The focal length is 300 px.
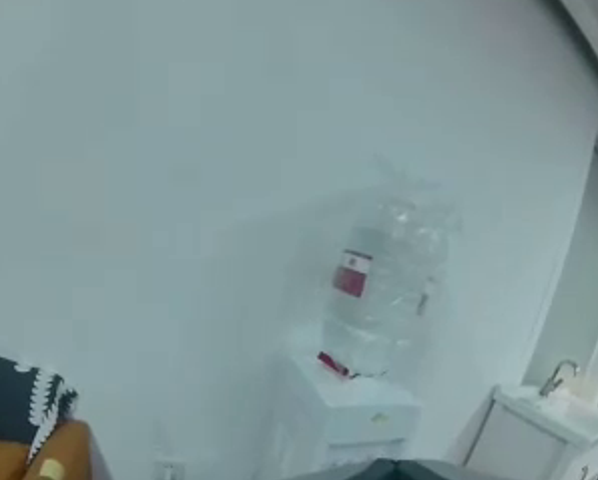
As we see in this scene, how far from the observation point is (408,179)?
37.02 inches

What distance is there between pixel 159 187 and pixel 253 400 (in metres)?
0.627

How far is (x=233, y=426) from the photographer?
0.823 m

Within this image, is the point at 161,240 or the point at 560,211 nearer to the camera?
the point at 161,240

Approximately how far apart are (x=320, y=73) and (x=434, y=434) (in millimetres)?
1403

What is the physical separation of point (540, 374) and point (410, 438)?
5.225ft

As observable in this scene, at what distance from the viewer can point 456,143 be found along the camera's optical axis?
3.236 feet

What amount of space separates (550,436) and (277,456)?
3.656 feet

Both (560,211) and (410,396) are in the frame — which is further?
(560,211)

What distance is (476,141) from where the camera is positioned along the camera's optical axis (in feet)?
3.318

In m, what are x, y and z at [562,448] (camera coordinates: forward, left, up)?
(0.704, -1.017, -0.808)

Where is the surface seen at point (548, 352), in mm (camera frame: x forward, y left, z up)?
(1468, -1649, -699)

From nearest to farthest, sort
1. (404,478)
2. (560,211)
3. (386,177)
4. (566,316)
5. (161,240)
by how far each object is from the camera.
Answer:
1. (404,478)
2. (161,240)
3. (386,177)
4. (560,211)
5. (566,316)

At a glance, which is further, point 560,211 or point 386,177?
point 560,211

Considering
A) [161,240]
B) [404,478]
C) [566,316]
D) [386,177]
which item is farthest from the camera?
[566,316]

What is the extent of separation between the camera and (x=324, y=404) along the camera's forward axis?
0.586 meters

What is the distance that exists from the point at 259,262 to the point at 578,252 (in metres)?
2.088

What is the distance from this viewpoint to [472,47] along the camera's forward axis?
994 millimetres

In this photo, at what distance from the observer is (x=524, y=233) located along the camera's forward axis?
111.4 centimetres

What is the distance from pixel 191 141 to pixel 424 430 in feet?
4.221

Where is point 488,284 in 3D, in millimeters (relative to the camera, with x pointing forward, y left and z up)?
(1058, -758, -154)

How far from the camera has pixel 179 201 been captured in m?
0.788

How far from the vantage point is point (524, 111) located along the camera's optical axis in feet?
3.561
